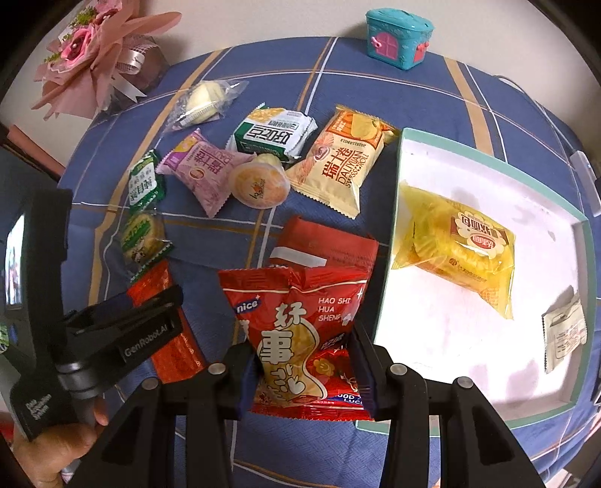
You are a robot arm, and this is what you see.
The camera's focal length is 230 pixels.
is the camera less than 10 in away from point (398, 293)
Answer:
yes
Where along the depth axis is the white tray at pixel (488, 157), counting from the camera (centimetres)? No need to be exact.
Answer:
~14 cm
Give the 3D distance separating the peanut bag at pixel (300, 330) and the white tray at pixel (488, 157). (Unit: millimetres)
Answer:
~216 mm
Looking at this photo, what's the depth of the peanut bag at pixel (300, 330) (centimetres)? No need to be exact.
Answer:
~10 cm
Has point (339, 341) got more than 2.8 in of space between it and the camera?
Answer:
yes
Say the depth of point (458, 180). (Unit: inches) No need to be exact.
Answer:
~7 in
